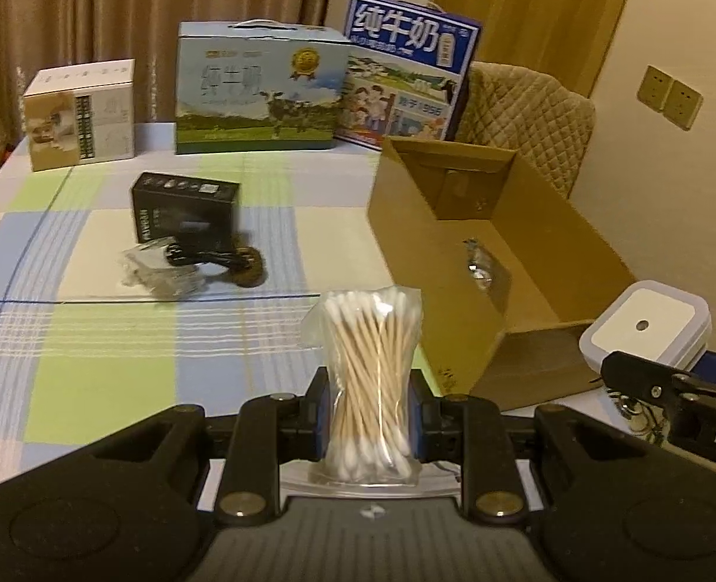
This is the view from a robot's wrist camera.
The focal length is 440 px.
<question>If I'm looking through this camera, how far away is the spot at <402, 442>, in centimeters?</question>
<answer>The spot at <402, 442> has a depth from the camera of 13.1 cm.</answer>
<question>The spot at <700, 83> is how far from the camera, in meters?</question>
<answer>The range from the camera to the spot at <700, 83> is 0.635 m.</answer>
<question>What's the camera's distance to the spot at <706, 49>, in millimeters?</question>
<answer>The spot at <706, 49> lies at roughly 593 mm from the camera.</answer>
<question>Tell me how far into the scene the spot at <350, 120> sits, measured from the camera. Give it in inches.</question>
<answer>In this image, the depth of the spot at <350, 120> is roughly 30.4 in.</answer>
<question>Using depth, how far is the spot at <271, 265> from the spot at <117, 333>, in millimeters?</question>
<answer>The distance separating the spot at <271, 265> and the spot at <117, 333> is roughly 201 mm.</answer>
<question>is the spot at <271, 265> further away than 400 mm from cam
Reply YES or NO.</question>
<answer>YES</answer>
